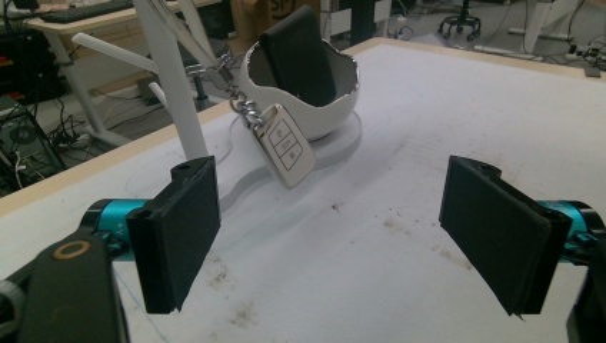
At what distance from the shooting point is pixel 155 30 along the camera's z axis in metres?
0.213

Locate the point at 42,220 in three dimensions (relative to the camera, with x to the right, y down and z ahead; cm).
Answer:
(-25.3, 4.8, 29.8)

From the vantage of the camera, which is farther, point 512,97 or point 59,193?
point 512,97

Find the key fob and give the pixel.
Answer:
[286,145]

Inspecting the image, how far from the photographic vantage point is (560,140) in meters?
0.364

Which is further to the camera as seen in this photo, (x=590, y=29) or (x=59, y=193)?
(x=590, y=29)

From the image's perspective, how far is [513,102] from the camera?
44.8cm

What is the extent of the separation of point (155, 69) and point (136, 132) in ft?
5.543

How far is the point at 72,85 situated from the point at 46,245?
151.4 centimetres

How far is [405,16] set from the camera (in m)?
3.289

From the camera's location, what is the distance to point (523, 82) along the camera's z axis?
19.84 inches

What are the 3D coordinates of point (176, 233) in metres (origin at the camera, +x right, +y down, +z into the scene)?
(-0.030, 0.015, 0.073)

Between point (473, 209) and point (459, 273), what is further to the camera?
point (459, 273)

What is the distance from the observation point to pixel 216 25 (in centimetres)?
263.7

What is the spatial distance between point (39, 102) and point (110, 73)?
38.87 inches

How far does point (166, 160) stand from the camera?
370 mm

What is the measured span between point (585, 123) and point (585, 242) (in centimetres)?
44.8

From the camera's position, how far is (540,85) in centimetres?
49.1
